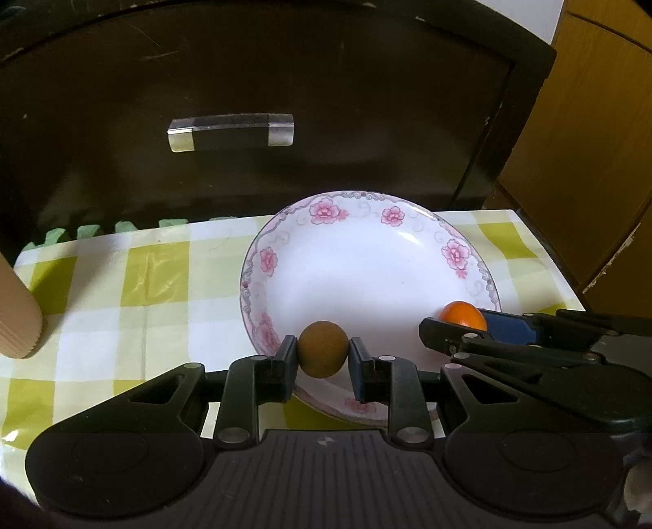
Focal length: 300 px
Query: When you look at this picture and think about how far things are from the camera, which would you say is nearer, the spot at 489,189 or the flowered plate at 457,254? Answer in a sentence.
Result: Depth-wise, of the spot at 489,189 and the flowered plate at 457,254, the nearer is the flowered plate at 457,254.
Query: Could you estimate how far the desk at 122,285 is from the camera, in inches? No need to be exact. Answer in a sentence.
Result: The estimated depth of the desk at 122,285 from the camera is 8 inches.
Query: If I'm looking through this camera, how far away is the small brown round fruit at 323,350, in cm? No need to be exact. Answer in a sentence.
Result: The small brown round fruit at 323,350 has a depth from the camera of 14 centimeters.
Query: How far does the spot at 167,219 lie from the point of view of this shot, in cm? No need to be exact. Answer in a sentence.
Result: Along the camera's viewing axis, the spot at 167,219 is 24 centimeters out.
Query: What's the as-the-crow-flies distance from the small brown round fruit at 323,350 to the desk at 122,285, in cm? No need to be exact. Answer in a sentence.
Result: Taking depth into account, the small brown round fruit at 323,350 and the desk at 122,285 are 17 centimeters apart.
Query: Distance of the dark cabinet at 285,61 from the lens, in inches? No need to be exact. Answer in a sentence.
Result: The dark cabinet at 285,61 is at a depth of 7 inches.
